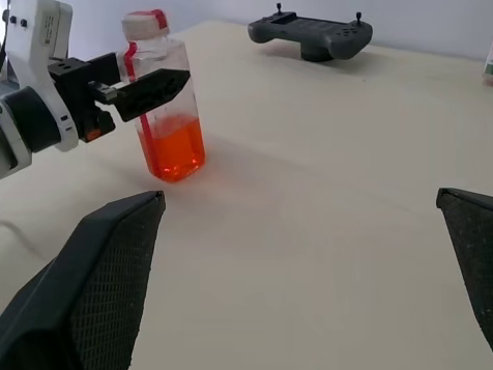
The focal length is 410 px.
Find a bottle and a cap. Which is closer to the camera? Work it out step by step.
Bottle: at (168, 131), depth: about 38.4 cm
Cap: at (143, 25), depth: about 33.4 cm
Compare the depths: 33.4 < 38.4
Closer to the camera: cap
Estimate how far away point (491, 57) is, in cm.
52.4
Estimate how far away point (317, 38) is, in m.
0.617
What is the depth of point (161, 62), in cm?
34.6
